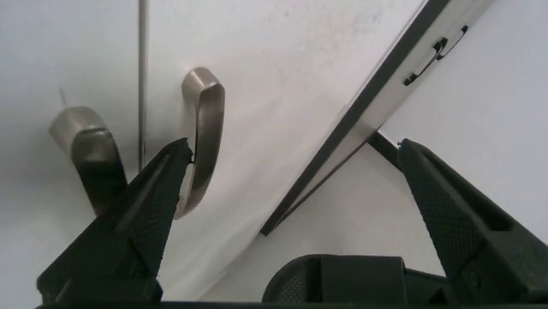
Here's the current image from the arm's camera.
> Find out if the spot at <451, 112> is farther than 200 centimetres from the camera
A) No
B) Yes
A)
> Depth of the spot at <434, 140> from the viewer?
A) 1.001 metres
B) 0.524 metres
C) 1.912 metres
A)
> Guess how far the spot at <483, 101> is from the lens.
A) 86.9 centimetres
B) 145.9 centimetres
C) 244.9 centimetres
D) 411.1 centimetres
A)
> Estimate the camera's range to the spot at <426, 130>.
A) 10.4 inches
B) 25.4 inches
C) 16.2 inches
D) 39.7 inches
D)
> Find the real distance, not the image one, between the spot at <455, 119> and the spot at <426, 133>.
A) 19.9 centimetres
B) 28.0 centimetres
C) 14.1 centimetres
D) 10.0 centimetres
D)
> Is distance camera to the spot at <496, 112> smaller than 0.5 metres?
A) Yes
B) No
B)
